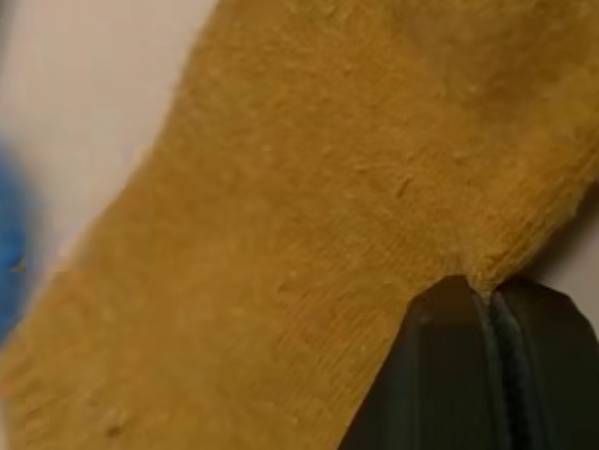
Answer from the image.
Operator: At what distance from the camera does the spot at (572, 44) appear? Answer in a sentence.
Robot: The spot at (572, 44) sits about 88 millimeters away.
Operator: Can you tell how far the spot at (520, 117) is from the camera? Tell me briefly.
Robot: Approximately 93 millimeters.
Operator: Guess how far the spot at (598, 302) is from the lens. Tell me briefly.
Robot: Roughly 83 millimeters.
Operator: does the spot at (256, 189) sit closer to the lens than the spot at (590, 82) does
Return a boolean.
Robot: False
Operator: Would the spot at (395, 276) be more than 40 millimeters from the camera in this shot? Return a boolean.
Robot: True
